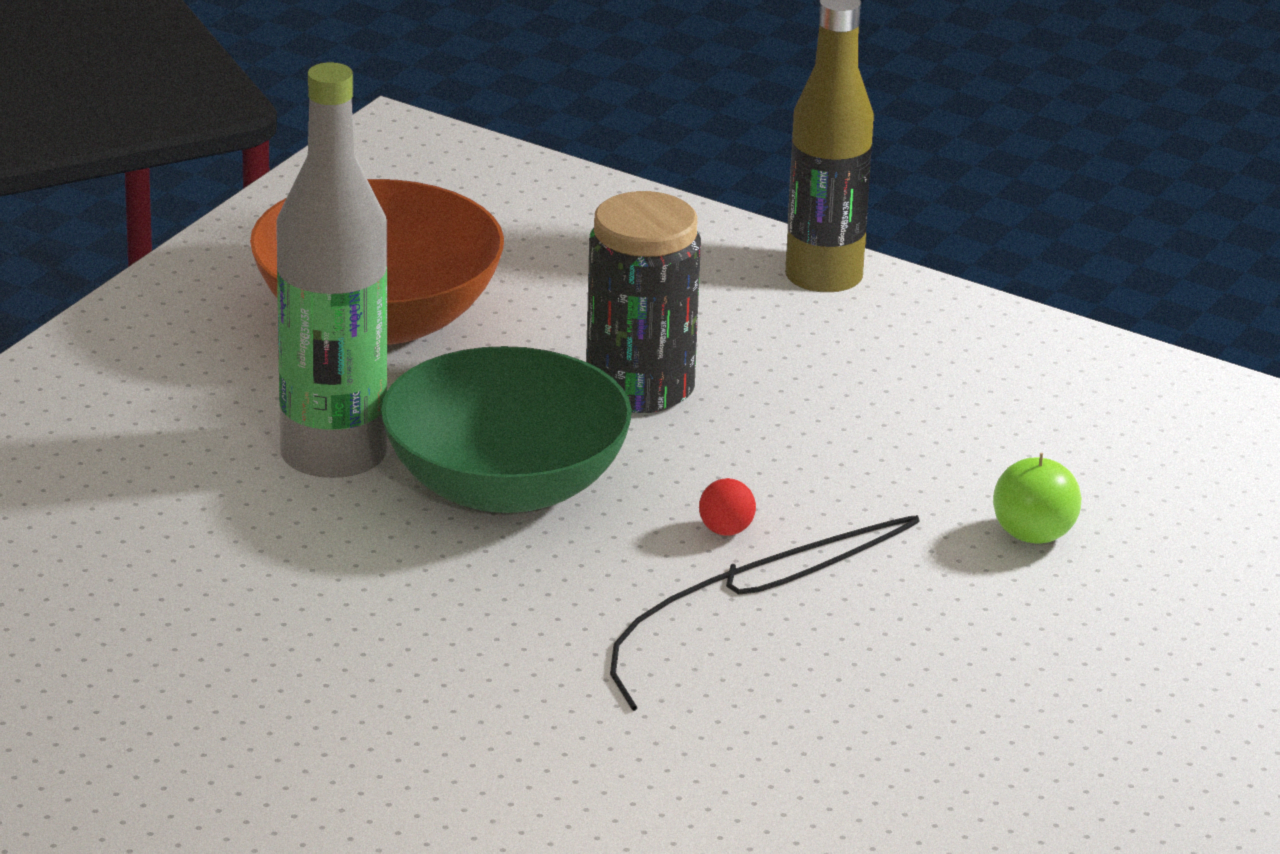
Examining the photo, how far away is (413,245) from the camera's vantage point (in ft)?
10.906

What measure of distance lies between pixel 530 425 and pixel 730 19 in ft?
9.041

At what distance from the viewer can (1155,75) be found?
225.24 inches

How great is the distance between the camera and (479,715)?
9.340 ft

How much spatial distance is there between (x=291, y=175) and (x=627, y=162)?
2.031 m

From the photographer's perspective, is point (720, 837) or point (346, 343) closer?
point (720, 837)

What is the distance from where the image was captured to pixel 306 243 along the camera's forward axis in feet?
9.814

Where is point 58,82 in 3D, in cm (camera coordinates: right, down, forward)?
(-61.4, -36.4, 461.7)

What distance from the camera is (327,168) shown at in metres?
2.981

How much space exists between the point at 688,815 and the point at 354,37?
3.106m

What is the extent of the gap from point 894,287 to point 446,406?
40.9 cm

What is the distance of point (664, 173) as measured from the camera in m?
5.452

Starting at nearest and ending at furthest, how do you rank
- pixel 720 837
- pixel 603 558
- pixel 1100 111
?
pixel 720 837 → pixel 603 558 → pixel 1100 111

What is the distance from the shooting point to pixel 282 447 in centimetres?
310.2

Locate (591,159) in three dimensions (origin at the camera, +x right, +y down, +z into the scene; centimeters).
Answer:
(-6.1, -33.5, 547.8)

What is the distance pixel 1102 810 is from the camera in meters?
2.779

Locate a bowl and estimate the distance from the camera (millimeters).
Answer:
[506,426], 3130 millimeters

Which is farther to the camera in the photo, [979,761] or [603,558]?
[603,558]

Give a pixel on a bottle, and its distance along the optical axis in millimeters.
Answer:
(830, 161), 3271 millimeters
